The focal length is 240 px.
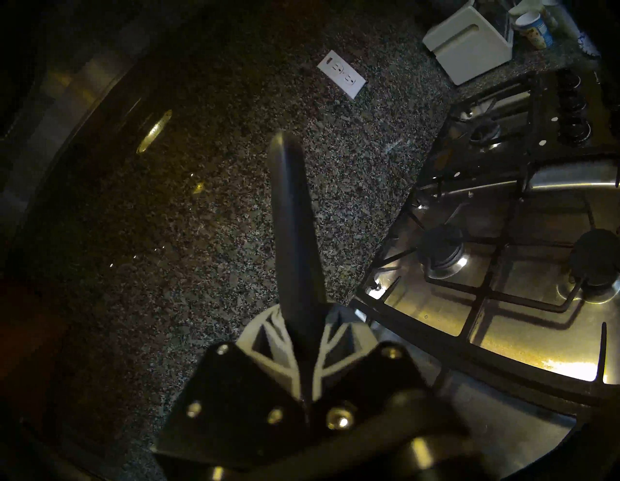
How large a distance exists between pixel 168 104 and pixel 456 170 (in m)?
0.560

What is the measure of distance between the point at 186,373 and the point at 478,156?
2.305ft

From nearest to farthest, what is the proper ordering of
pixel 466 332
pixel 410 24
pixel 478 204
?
1. pixel 466 332
2. pixel 478 204
3. pixel 410 24

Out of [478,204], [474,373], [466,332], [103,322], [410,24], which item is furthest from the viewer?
[410,24]

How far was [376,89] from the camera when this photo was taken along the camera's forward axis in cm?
55.2

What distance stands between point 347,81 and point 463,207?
389mm

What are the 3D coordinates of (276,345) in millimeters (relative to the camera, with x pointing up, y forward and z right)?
(-41, 89, -11)

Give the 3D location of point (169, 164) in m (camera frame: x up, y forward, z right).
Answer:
(0.133, 0.405, -0.247)

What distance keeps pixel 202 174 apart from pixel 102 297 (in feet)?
0.948

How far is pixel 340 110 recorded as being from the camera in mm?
519

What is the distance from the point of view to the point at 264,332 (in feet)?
0.313

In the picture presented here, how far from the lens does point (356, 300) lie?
0.459 metres

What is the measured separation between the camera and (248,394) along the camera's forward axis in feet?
0.200

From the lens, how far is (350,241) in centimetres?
53.8

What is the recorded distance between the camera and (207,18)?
39.6 centimetres

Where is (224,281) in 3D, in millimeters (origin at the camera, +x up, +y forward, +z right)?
(-83, 446, -156)

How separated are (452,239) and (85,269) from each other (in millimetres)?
625

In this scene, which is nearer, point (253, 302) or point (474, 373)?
point (474, 373)

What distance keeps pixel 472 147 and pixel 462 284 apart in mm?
311

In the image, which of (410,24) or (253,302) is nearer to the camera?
(253,302)

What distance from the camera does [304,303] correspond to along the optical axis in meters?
0.103

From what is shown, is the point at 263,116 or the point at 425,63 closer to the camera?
the point at 263,116

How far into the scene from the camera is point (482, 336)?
26.7 centimetres
